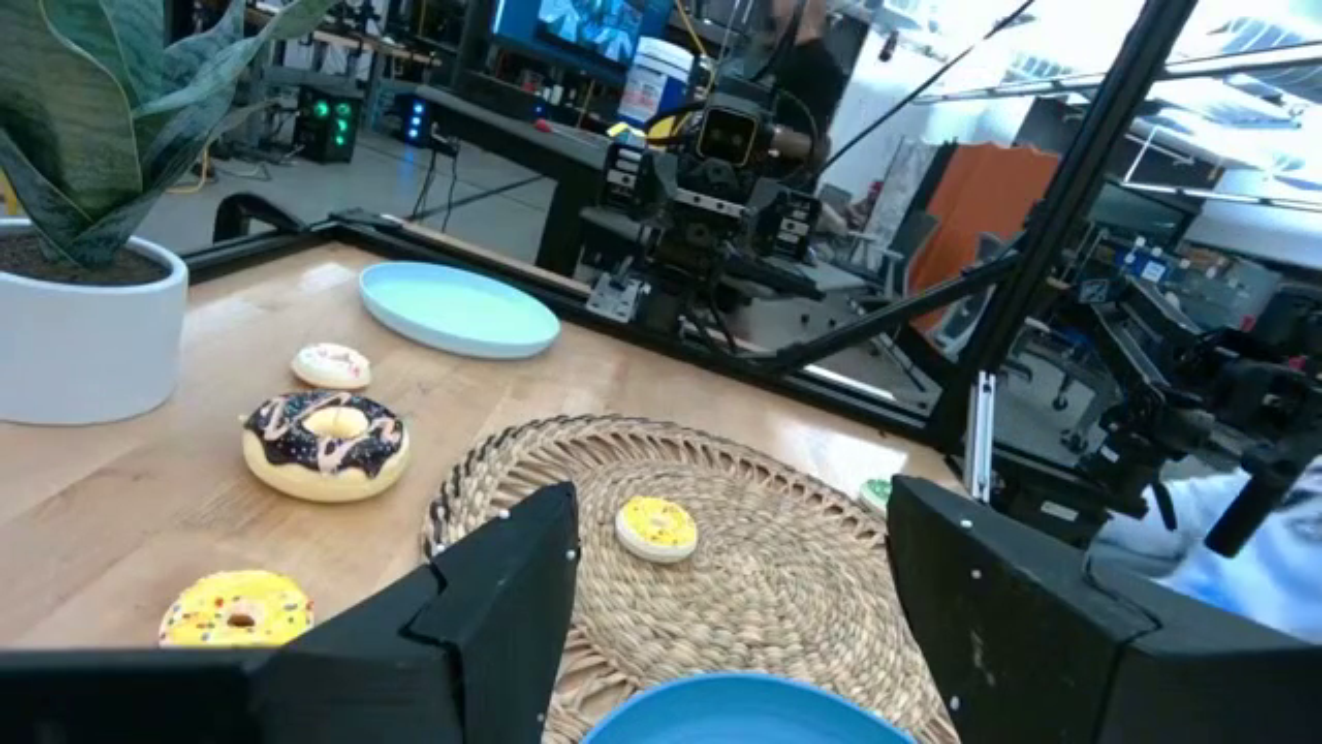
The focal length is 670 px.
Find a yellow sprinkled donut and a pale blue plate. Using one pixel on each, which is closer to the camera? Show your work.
Yellow sprinkled donut: pixel (244, 608), depth ≈ 25.6 cm
Pale blue plate: pixel (443, 306), depth ≈ 61.8 cm
Depths: 25.6 < 61.8
Closer: yellow sprinkled donut
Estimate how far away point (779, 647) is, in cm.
35.8
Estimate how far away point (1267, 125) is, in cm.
423.6
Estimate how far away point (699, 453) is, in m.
0.551
